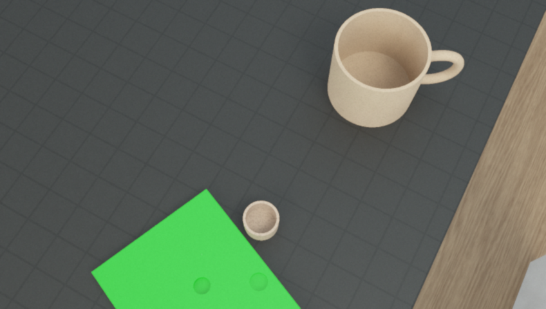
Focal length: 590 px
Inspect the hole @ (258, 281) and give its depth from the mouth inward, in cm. approximately 0.4 centimeters
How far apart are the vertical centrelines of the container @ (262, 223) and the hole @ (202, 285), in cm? approximately 8.1 centimeters
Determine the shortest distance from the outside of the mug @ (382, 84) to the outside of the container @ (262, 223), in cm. approximately 12.4 centimeters
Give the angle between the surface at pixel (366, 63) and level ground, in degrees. approximately 0°
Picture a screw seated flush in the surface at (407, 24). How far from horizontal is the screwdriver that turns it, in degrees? approximately 1°
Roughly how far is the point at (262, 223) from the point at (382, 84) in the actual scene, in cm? approximately 19.5 centimeters
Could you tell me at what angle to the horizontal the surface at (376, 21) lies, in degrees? approximately 90°
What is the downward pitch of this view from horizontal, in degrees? approximately 68°
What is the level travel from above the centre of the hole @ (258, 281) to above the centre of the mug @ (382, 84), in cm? approximately 23.5 centimeters
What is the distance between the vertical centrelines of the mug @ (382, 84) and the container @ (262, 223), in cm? approximately 18.6 centimeters
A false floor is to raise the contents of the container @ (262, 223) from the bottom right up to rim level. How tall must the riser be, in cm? approximately 1.6 centimeters
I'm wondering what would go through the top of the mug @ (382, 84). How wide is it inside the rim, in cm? approximately 8.5 centimeters
